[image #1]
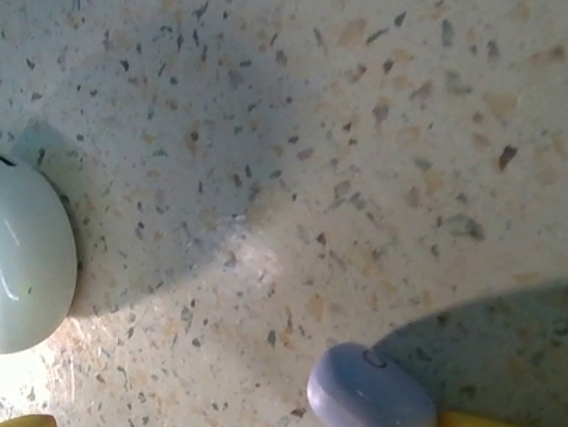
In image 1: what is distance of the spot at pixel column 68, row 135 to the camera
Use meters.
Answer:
approx. 0.126 m
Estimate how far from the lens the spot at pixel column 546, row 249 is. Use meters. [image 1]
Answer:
approx. 0.083 m
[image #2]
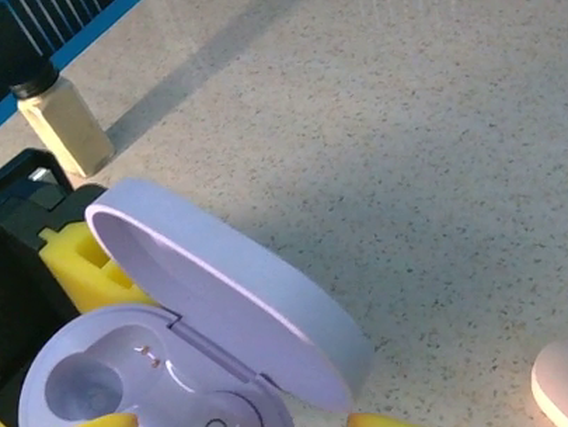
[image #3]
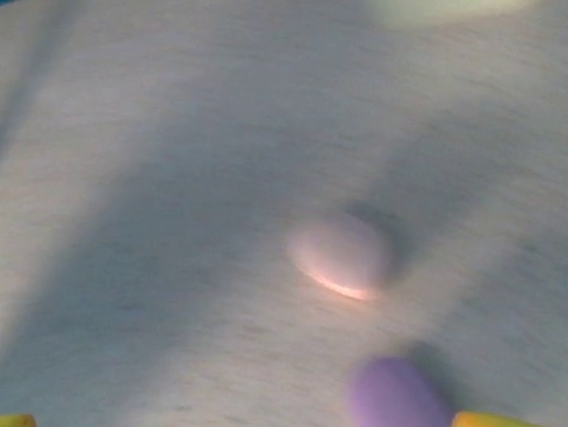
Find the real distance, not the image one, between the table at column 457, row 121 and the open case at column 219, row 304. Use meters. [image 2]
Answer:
approx. 0.356 m
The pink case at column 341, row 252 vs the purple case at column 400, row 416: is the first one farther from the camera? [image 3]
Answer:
yep
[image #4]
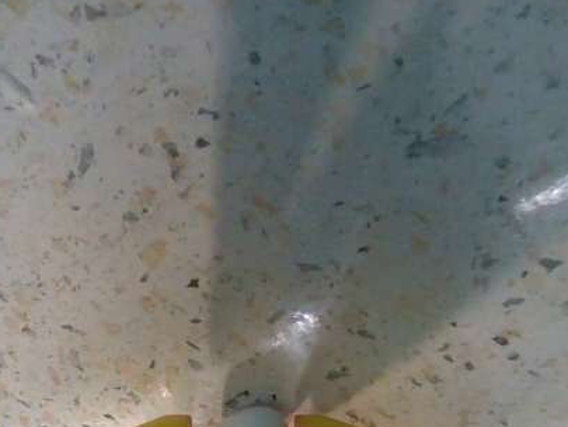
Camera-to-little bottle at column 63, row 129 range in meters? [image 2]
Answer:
approx. 0.461 m
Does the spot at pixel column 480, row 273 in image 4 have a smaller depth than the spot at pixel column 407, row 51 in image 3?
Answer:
yep
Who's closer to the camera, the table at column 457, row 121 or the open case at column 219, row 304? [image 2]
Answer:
the open case
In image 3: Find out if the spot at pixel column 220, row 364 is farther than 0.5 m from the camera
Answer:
nope
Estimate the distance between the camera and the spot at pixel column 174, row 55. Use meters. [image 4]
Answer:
approx. 0.068 m
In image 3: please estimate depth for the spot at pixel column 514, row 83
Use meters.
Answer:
approx. 0.345 m
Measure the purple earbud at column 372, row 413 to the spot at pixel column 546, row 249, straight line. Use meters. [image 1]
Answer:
approx. 0.035 m
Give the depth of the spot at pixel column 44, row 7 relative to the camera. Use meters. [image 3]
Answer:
approx. 0.661 m
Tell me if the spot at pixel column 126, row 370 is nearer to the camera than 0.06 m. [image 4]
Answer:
nope
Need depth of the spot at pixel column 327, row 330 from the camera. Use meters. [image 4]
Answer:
approx. 0.083 m
